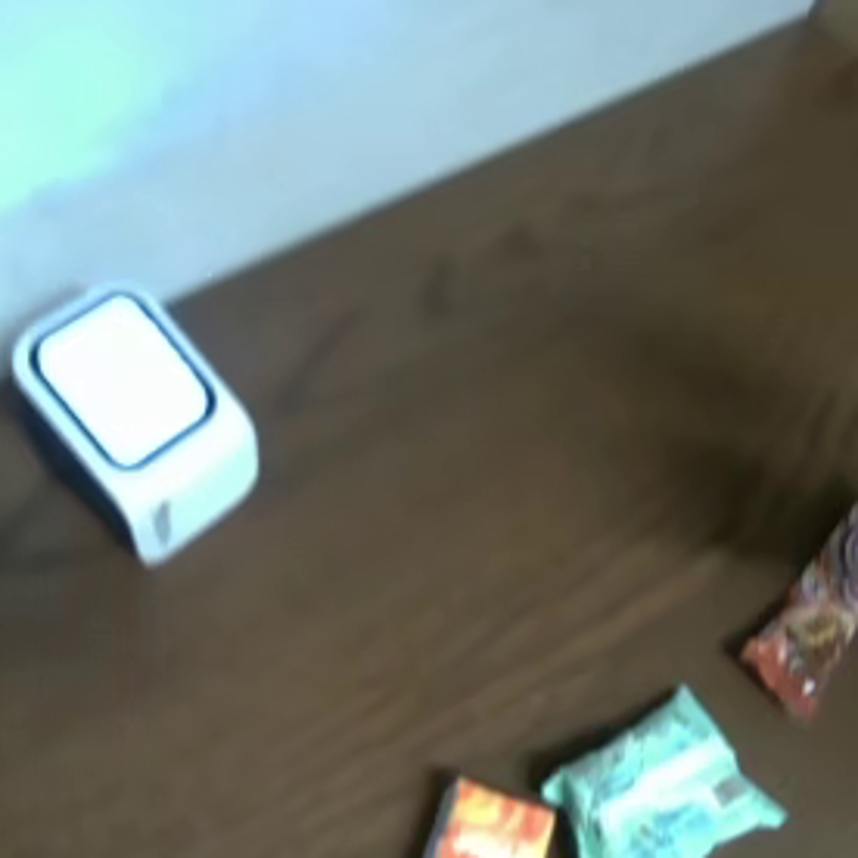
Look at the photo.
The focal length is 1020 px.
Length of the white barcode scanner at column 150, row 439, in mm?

138 mm.

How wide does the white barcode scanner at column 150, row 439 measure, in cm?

9.3 cm.

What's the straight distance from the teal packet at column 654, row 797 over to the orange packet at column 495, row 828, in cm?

8.9 cm.

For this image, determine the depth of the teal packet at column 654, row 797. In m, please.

0.516 m.

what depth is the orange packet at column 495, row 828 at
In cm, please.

48.8 cm.

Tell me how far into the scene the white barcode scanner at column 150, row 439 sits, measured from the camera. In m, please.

0.525 m.

